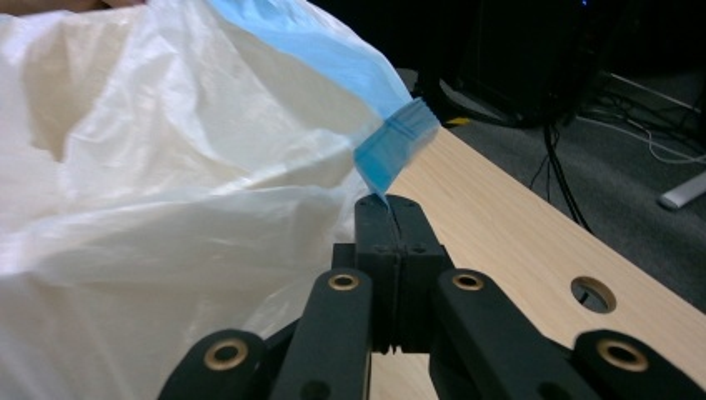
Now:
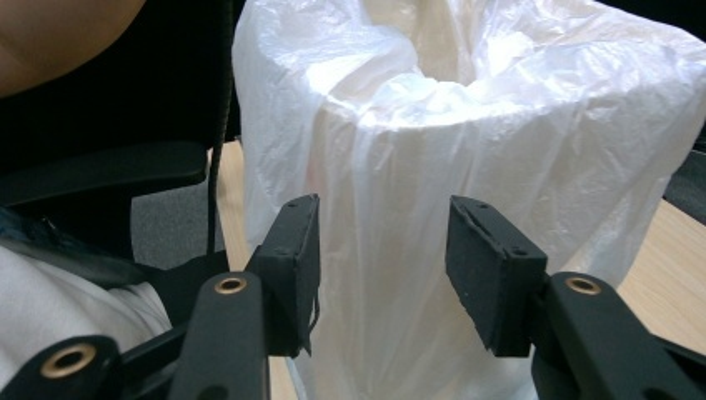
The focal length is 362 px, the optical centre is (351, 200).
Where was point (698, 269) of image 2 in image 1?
[545, 253]
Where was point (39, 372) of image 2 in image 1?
on the gripper
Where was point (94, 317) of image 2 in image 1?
out of view
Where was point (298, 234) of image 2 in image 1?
on the gripper
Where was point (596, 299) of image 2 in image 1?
on the gripper
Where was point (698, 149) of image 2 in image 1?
[585, 116]
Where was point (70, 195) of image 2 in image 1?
out of view
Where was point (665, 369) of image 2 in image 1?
on the gripper
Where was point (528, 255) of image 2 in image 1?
on the gripper
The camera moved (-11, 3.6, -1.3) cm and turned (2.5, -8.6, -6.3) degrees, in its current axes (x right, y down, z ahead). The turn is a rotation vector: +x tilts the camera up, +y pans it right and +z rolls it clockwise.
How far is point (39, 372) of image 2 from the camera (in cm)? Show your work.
In image 1: it moves with the camera, so can't triangulate
Estimated depth ≈ 5.0 cm
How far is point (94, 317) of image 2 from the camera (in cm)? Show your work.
In image 1: out of view, so can't triangulate
Estimated depth ≈ 32.1 cm
